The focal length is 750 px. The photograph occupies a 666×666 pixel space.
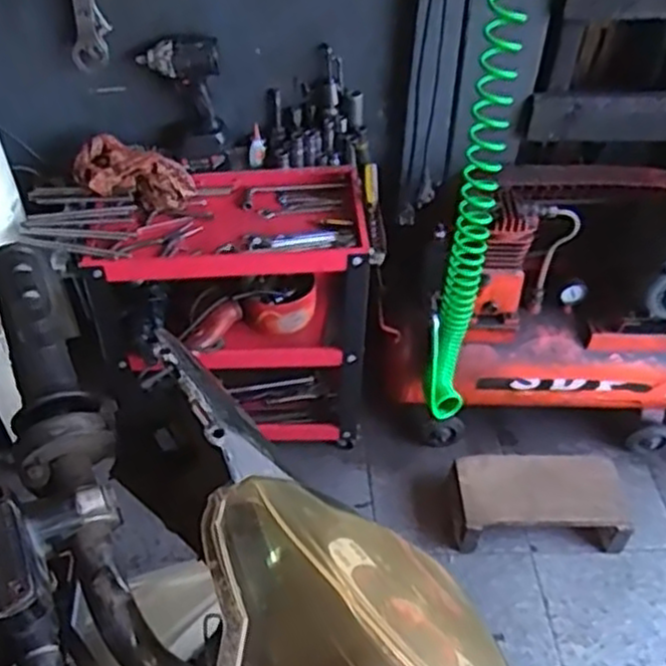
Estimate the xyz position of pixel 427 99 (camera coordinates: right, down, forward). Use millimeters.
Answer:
(150, -379, 1251)

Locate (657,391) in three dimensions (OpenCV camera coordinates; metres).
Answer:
(0.616, 0.114, 1.500)

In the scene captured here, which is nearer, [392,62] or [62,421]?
[62,421]

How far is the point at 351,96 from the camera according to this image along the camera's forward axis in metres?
1.35

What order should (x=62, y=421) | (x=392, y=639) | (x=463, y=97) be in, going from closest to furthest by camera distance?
(x=392, y=639) < (x=62, y=421) < (x=463, y=97)

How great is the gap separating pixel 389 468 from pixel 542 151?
69.6cm

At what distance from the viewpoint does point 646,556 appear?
145.6 cm

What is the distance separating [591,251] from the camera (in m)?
1.44

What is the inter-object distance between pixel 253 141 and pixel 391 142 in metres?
0.26

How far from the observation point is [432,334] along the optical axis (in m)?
1.40

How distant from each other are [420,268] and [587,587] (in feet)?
2.16

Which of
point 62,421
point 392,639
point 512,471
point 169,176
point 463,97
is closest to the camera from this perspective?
point 392,639

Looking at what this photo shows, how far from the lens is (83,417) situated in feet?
1.25

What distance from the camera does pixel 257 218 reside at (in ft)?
4.40

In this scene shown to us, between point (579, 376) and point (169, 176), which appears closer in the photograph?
point (169, 176)

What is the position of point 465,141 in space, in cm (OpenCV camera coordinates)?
(20.6, -30.2, 121.7)

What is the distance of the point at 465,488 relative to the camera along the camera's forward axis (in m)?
1.42

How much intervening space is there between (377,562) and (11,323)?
247mm

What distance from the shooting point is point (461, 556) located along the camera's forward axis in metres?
1.45

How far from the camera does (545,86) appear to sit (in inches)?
53.03

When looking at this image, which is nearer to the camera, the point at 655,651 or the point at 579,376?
the point at 655,651

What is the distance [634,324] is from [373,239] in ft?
1.71

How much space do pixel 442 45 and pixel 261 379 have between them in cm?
74.6
